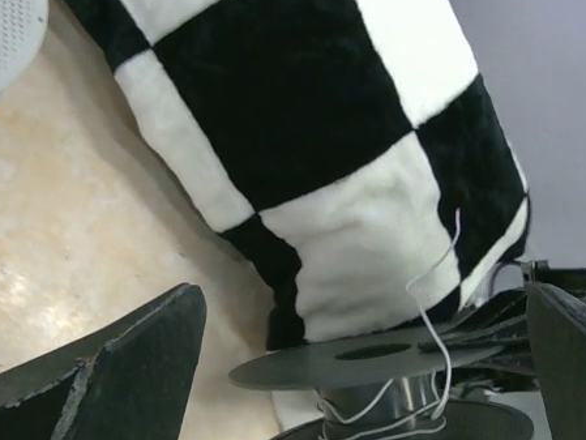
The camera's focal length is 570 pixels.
### Which is farther out, the spot at pixel 265,58 or the spot at pixel 458,197? Use a full sentence.
For the spot at pixel 265,58 versus the spot at pixel 458,197, the deeper object is the spot at pixel 458,197.

### Which is farther out, the spot at pixel 306,199 or the spot at pixel 129,366? Use a full sentence.
For the spot at pixel 306,199 versus the spot at pixel 129,366, the deeper object is the spot at pixel 306,199.

### What distance is the spot at pixel 55,197 from the camera at? Roughly is fine. Use a full sentence.
From where the picture was taken, the spot at pixel 55,197 is about 44 centimetres away.

### Between the spot at pixel 306,199 and the spot at pixel 129,366, how far is it? Roughly is fine. Use a full sentence.
A string stretched from the spot at pixel 129,366 to the spot at pixel 306,199 would measure 34 centimetres.

